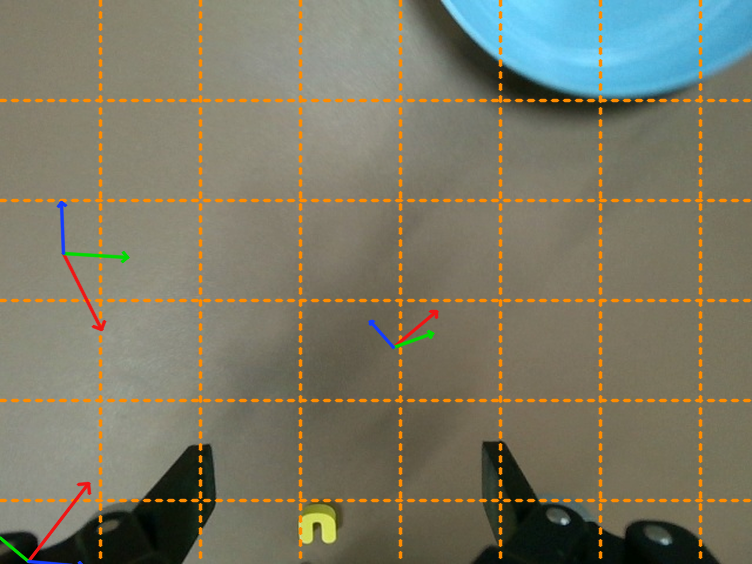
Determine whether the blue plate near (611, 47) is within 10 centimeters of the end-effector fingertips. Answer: No
